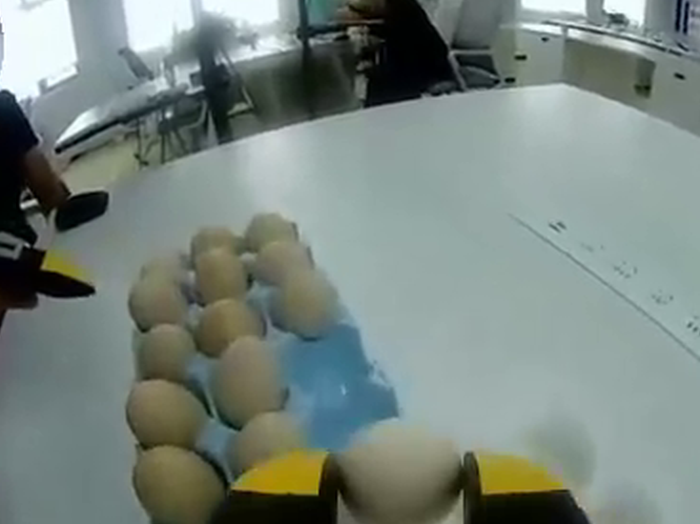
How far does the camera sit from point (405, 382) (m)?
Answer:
Roughly 0.241 m
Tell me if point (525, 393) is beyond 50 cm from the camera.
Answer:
No
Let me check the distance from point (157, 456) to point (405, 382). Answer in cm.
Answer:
Roughly 15.2 cm
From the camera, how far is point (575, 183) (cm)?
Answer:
Roughly 42.6 cm
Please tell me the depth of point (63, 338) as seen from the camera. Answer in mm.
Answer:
Roughly 308 mm
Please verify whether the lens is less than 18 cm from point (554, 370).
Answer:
No
